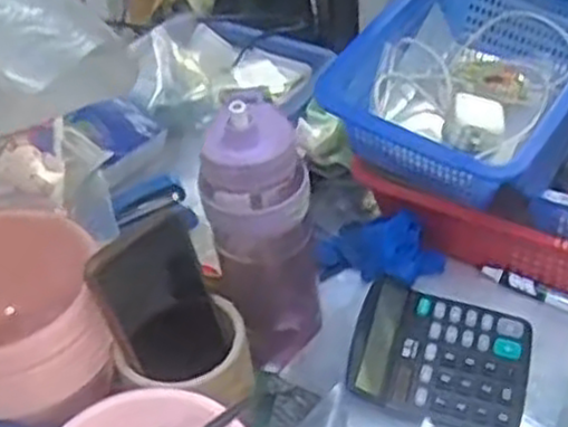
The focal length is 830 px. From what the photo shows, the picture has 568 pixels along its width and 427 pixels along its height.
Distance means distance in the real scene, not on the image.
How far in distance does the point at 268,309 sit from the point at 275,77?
370 mm

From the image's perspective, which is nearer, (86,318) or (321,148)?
(86,318)

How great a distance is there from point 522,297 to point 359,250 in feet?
0.53

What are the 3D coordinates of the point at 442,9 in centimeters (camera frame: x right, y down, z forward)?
(16.8, -21.2, 87.6)

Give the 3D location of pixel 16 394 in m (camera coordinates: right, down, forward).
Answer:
(-0.193, 0.133, 0.624)

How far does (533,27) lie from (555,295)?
0.28 metres

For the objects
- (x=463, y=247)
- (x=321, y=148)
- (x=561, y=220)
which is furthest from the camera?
(x=321, y=148)

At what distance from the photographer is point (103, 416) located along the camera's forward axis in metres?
0.59

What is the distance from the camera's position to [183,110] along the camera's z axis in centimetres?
93.0

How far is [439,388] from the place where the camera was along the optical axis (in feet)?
2.16

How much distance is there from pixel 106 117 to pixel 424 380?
16.91 inches

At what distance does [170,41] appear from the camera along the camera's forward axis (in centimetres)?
95.1

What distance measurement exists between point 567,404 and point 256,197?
12.42 inches

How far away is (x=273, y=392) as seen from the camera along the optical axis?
688mm

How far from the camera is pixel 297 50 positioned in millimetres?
991

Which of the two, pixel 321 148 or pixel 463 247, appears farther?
pixel 321 148

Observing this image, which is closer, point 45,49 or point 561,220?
point 45,49

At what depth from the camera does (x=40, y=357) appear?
0.62m

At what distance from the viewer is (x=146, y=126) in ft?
2.92

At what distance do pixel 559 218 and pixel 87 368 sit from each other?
400mm

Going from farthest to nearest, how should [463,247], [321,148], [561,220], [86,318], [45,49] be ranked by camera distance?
[321,148] > [463,247] > [561,220] > [86,318] > [45,49]

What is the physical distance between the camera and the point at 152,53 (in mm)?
930

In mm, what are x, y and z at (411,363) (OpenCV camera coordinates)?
(106, 125, 676)
